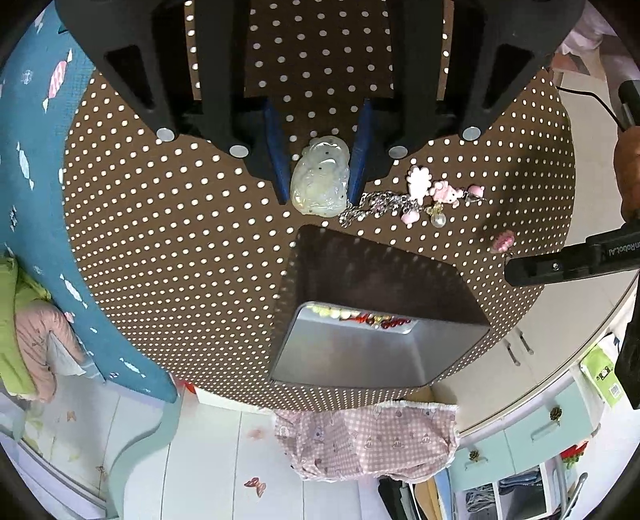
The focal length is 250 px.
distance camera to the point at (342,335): 21.8 centimeters
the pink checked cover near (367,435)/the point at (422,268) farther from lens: the pink checked cover near (367,435)
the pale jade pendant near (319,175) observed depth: 11.5 centimeters
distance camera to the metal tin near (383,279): 14.1 centimeters
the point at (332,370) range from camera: 18.5 centimeters
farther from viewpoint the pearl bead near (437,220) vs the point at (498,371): the point at (498,371)
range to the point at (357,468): 64.6 centimeters
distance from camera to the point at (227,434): 111.1 centimeters
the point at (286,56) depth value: 9.8 centimeters
